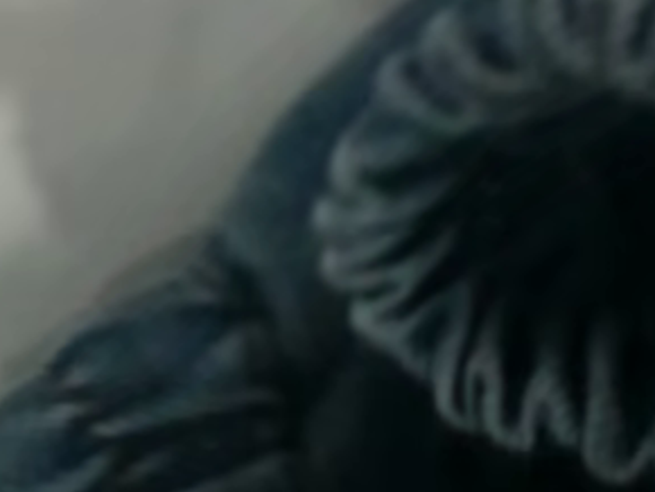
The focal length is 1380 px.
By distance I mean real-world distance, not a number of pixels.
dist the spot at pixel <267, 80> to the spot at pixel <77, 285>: 35 millimeters
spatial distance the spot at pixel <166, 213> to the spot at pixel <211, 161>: 9 millimeters
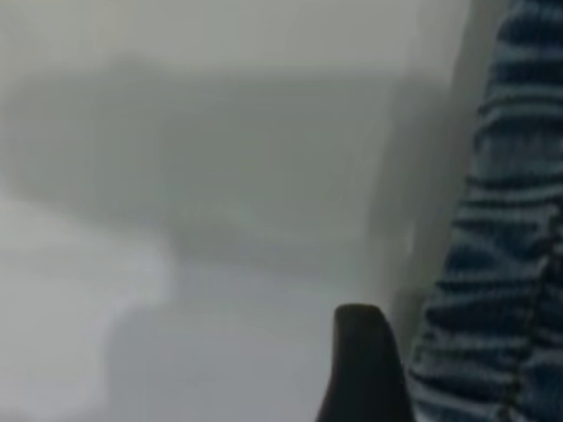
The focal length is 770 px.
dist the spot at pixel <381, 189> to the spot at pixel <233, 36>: 42 millimeters
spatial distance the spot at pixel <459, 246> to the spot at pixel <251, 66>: 52 millimeters
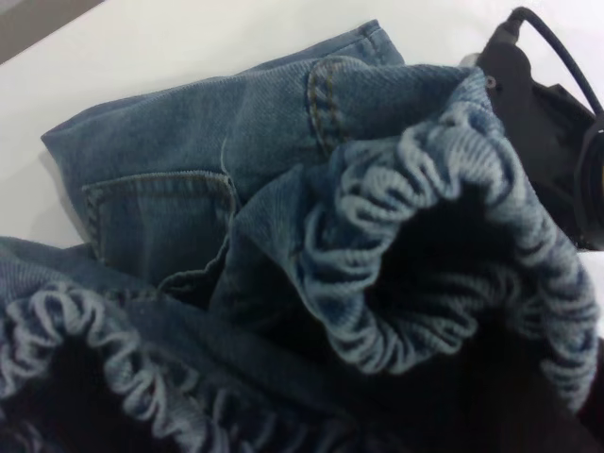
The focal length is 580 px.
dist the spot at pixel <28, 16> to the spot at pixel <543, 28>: 371 millimeters
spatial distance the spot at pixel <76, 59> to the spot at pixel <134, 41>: 36 millimeters
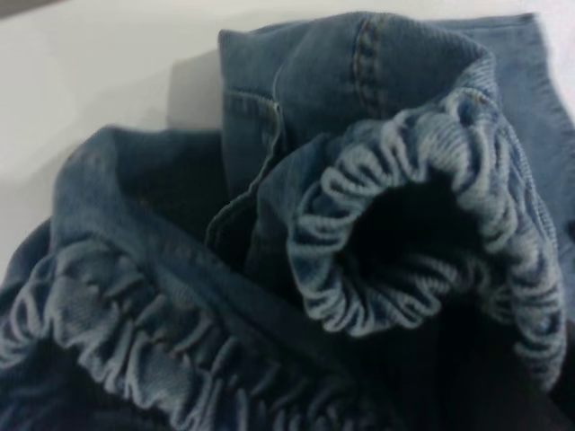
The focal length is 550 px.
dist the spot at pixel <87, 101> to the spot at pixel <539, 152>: 322 millimeters
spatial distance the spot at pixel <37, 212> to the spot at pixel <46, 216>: 5 millimeters
